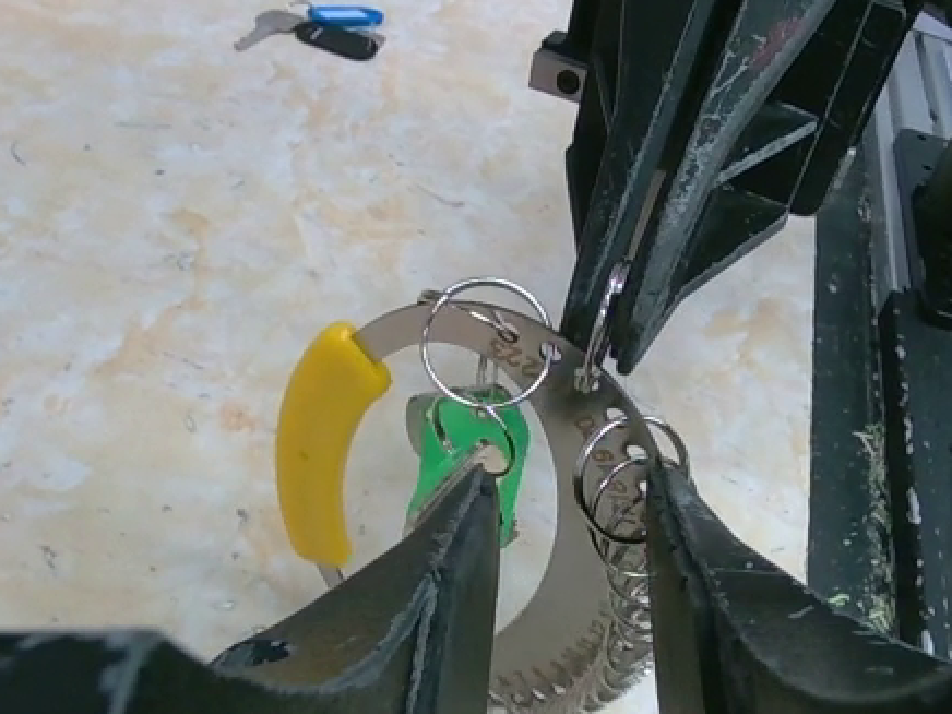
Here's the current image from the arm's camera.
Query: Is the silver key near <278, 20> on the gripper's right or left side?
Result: left
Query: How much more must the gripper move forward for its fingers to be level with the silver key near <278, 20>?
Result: 0.396 m
